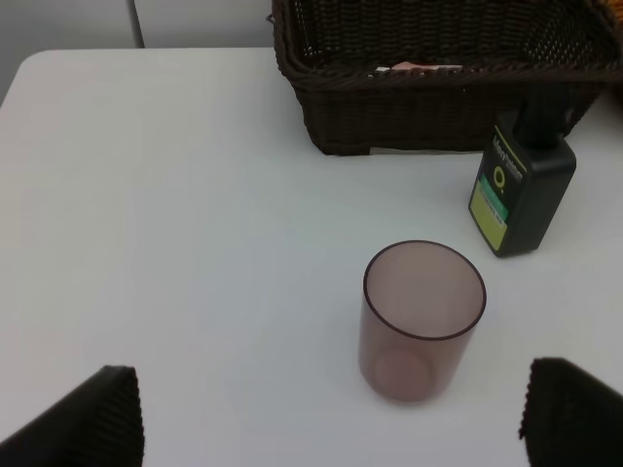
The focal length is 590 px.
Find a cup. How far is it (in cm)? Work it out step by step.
Position in the image: (424, 294)
Edge pixels: (417, 401), (427, 241)
Size in pixels = √((427 − 417)² + (401 − 241)²) = 160 px
Physical size ≈ 10.0 cm
Distance = focal length × physical size / size in pixels = 590 × 10.0 / 160 = 36.9 cm
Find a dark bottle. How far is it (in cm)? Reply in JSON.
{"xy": [527, 169], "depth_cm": 39.4}
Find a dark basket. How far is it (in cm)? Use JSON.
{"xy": [511, 44], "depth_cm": 62.1}
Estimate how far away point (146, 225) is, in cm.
47.5
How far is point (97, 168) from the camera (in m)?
0.517
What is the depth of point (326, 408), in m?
0.377
